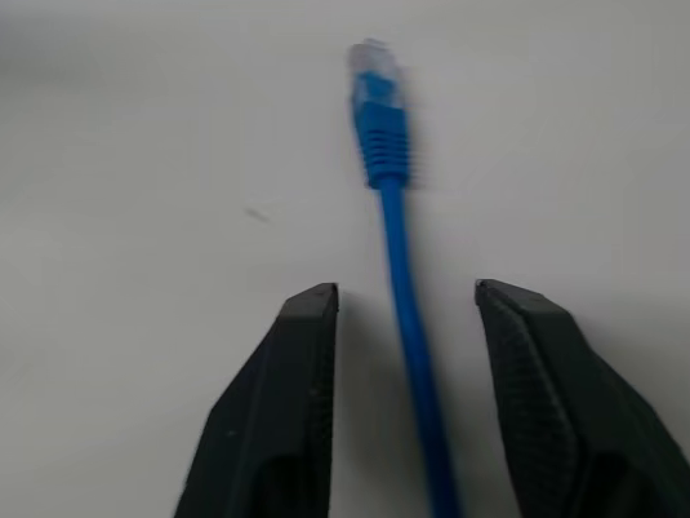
Which is further off, the spot at pixel (516, 366) or the spot at pixel (401, 260)? The spot at pixel (401, 260) is further away.
What's the camera depth reading for the spot at pixel (552, 437)? The camera is 0.064m from the spot at pixel (552, 437).
I'd like the distance from the camera to the spot at pixel (548, 426). 0.065m from the camera.
Give me the range from the camera to the spot at pixel (293, 380). It's 0.066m away.
Estimate the camera's range to the spot at pixel (440, 468). The depth is 0.089m.
Camera distance of the spot at pixel (458, 481)? I'd estimate 0.092m.
